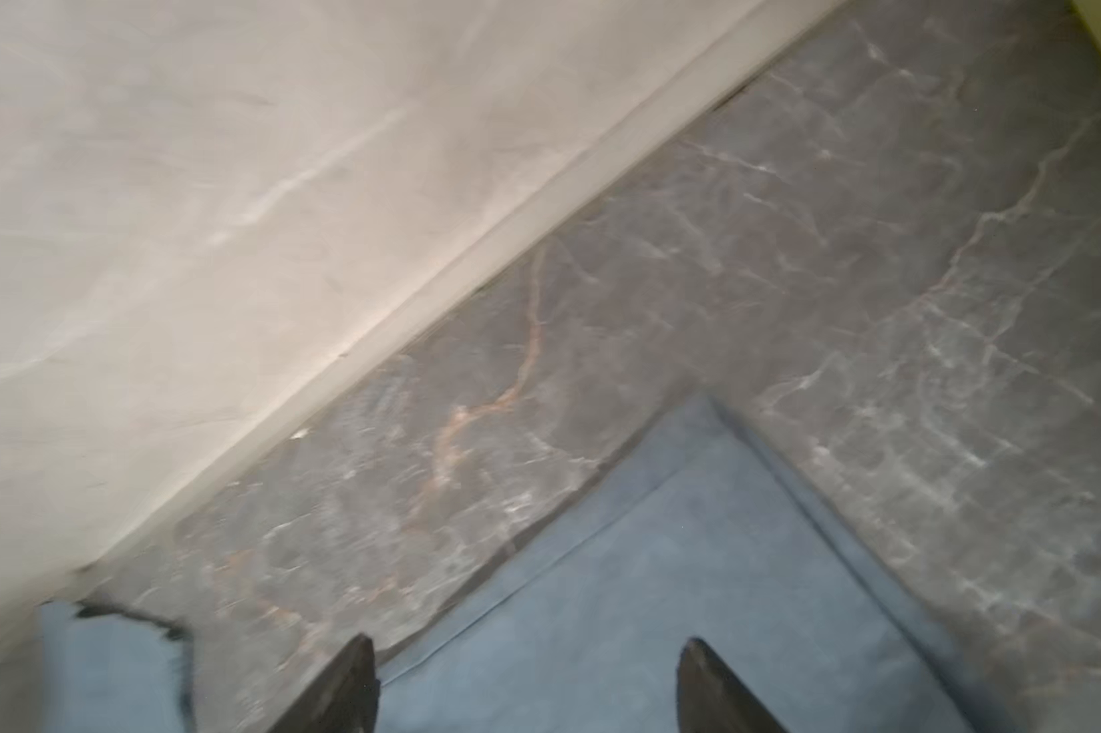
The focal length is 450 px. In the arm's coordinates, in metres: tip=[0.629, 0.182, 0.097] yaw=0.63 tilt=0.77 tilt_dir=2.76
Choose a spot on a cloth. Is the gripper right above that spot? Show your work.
Cloth: pixel (527, 705)
Going straight down, the gripper lands at: (626, 579)
Gap right in the picture ≈ -0.043 m
Gap up in the picture ≈ -0.048 m
Picture right, in the arm's axes = (cos(yaw), sin(yaw)) = (cos(0.63), sin(0.63)) = (0.808, 0.589)
Picture up, in the arm's axes = (-sin(yaw), cos(yaw)) = (-0.589, 0.808)
Move = gap right · picture right + gap up · picture up = -0.043 · (0.808, 0.589) + (-0.048) · (-0.589, 0.808) = (-0.006, -0.064) m
New position = tip + move = (0.629, 0.182) + (-0.006, -0.064) = (0.623, 0.118) m
Distance to move = √((-0.006)² + (-0.064)²) = 0.064 m
Lined up (within 0.02 m)? 0.064 ≥ 0.02, so no
